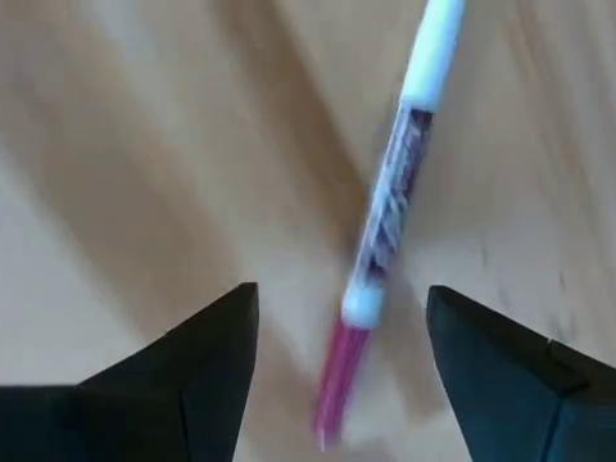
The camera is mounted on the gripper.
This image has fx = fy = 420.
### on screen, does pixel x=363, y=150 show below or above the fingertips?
Above.

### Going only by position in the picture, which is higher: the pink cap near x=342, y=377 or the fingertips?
The fingertips.

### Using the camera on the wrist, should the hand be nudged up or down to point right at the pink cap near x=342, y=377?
Down.

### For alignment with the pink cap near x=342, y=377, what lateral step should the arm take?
0.1 cm to the left.

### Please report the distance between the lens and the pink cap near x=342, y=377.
13.5 cm.

